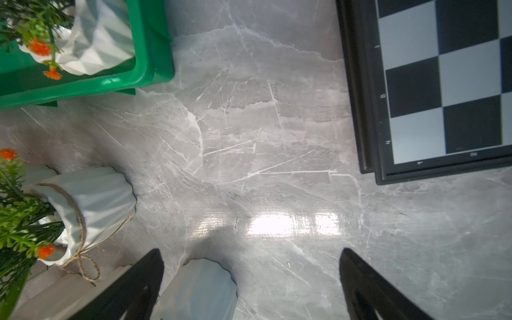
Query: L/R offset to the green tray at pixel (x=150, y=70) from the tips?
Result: Approximately 0.089 m to the left.
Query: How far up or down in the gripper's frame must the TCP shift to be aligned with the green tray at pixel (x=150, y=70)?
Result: The up/down move of the end effector in its own frame that lines it up with the green tray at pixel (x=150, y=70) is 0.081 m up.
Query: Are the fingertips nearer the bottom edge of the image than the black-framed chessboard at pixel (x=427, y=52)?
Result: Yes.
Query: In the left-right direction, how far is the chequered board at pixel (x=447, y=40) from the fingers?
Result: Just about 0.141 m to the right.
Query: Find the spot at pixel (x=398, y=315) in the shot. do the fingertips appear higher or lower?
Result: In the shot, the fingertips appear higher than the spot at pixel (x=398, y=315).
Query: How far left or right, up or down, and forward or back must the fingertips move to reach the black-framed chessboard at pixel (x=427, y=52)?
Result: The fingertips need to go 0.131 m to the right, 0.093 m up and 0.090 m forward.
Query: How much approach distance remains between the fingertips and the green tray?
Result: Around 0.108 m forward.
